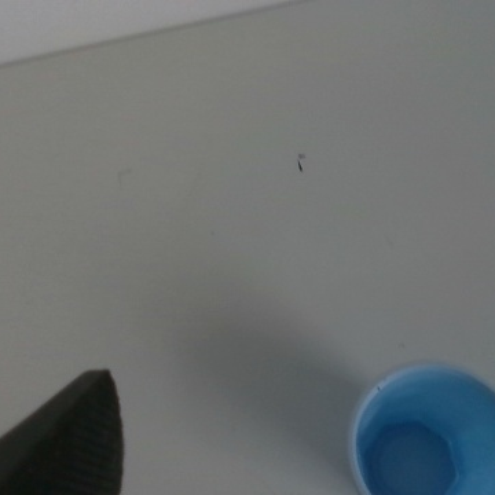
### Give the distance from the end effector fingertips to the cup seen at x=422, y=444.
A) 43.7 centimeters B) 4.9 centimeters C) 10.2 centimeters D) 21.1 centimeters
D)

